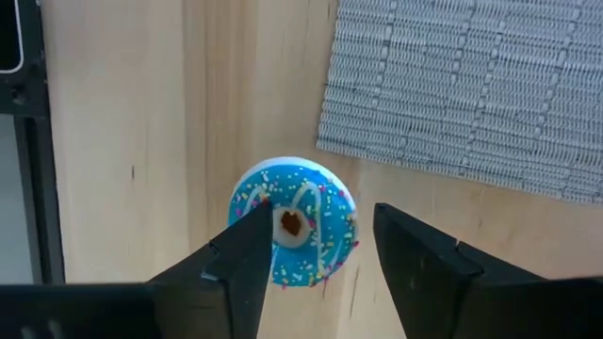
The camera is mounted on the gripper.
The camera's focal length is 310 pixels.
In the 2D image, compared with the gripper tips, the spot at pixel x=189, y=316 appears lower.
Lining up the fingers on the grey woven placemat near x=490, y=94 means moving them 55 millimeters to the right and 43 millimeters up.
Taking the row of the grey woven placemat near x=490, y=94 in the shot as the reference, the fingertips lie below it.
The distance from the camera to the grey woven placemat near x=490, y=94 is 104 millimeters.
